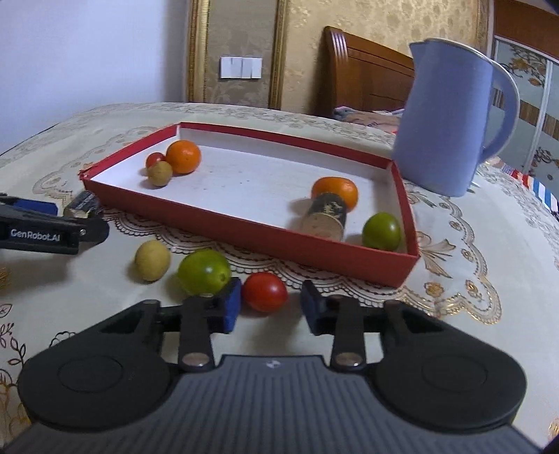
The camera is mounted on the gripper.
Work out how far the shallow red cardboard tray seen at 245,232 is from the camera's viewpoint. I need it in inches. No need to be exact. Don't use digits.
Seven inches
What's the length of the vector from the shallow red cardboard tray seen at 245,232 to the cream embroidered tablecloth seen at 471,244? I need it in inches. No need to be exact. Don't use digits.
Ten inches
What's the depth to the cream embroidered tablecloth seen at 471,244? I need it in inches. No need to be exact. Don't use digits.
Nine inches
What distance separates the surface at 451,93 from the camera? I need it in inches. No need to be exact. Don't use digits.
Eleven inches
